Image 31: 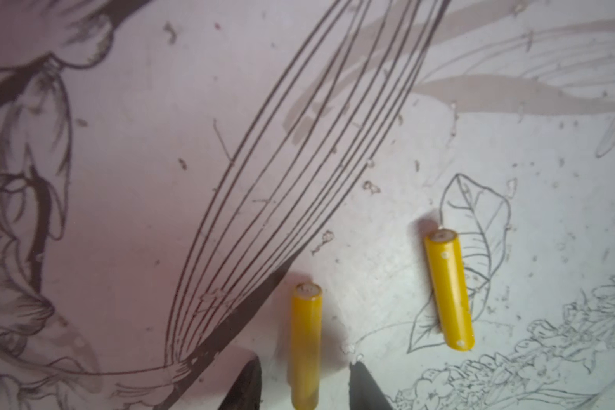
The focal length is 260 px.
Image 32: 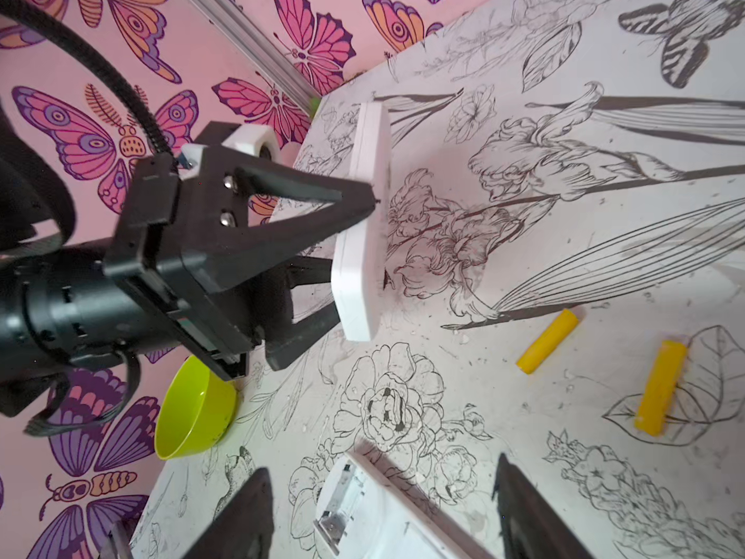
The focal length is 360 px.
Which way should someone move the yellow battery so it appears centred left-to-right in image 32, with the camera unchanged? left
